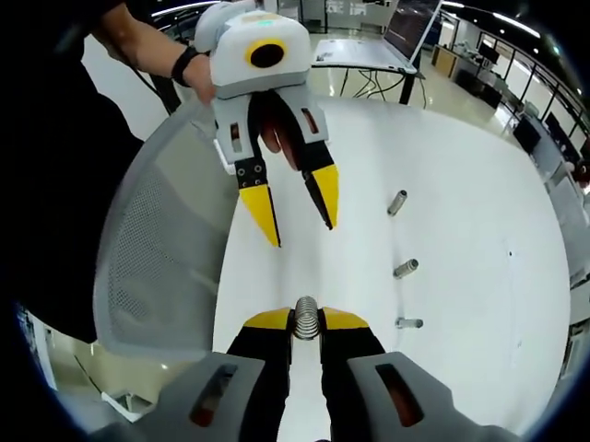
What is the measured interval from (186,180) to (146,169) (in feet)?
0.270

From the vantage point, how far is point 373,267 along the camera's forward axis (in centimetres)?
26.8

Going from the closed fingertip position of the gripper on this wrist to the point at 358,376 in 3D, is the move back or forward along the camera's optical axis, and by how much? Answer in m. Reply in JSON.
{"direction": "back", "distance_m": 0.079}

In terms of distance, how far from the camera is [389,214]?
0.999ft

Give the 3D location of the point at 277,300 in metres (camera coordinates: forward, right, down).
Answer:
(0.256, -0.036, 0.105)

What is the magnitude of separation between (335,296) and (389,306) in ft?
0.265

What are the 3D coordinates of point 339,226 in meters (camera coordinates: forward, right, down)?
(0.300, 0.057, 0.001)

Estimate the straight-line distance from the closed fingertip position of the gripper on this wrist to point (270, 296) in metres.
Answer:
0.147

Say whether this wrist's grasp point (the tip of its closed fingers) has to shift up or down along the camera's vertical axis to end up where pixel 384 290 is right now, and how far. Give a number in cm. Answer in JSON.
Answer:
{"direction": "down", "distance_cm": 3.2}

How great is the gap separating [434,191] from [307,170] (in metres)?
0.315

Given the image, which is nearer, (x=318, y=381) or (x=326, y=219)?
(x=326, y=219)

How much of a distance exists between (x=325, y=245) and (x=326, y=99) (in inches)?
17.29

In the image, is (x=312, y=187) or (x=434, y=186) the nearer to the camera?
(x=312, y=187)

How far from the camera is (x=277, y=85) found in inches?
5.05

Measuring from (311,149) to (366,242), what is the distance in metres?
0.190

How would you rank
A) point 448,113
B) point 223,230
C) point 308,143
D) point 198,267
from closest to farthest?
point 308,143 → point 198,267 → point 223,230 → point 448,113

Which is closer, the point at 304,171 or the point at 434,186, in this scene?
the point at 304,171

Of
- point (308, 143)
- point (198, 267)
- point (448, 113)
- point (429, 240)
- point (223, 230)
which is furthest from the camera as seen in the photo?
point (448, 113)

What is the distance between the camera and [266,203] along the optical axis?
13.7cm

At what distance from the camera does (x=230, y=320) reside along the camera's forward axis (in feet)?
0.799

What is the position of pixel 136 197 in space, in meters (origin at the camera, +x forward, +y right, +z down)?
(0.203, -0.239, -0.040)

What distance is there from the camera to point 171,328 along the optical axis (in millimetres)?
199

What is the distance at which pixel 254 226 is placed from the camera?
0.309m

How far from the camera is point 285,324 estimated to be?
0.089m

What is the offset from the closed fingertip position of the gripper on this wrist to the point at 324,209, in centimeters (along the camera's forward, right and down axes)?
(2.4, 1.3, -7.4)

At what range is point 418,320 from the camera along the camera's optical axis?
178 mm

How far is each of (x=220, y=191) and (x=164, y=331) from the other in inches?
10.72
